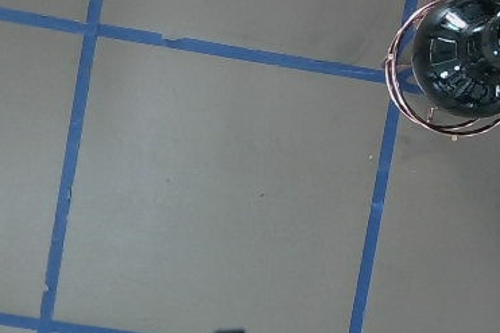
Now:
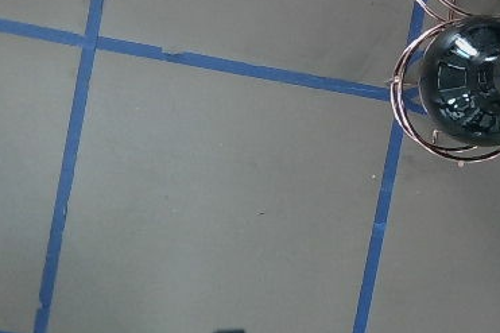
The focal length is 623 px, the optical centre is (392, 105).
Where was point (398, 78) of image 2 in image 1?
[392, 56]
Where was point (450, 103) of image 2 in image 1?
[443, 76]
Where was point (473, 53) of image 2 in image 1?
[463, 25]
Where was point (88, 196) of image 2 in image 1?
[91, 180]
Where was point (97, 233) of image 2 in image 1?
[101, 217]
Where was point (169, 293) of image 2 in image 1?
[172, 274]
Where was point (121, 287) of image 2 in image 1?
[126, 269]
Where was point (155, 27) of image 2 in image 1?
[155, 14]
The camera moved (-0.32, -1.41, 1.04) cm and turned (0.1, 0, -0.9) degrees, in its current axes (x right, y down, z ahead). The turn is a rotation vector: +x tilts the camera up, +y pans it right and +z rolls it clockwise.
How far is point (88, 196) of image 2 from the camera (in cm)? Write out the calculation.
In image 1: (91, 180)
Lens distortion: small
With the camera's turn undone = (91, 180) rotated by (-0.1, 0, 0.9) degrees = (90, 176)
Shift in y = 176 - 196 = -20 px
Pixels from centre = 176 - 105 = 71 px
Depth = (focal length × move down - pixels from centre × move ahead) / shift = (623 × (-1.41) - 71 × 1.04) / (-20) = (-878.43 - 73.84) / (-20) = -952.27 / (-20) = 47.6 cm
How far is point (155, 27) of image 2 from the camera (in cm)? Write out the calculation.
In image 1: (155, 14)
Lens distortion: small
With the camera's turn undone = (155, 14) rotated by (-0.1, 0, 0.9) degrees = (157, 11)
Shift in y = 11 - 27 = -16 px
Pixels from centre = 11 - 105 = -94 px
Depth = (focal length × move down - pixels from centre × move ahead) / shift = (623 × (-1.41) - (-94) × 1.04) / (-16) = (-878.43 - (-97.76)) / (-16) = -780.67 / (-16) = 48.8 cm
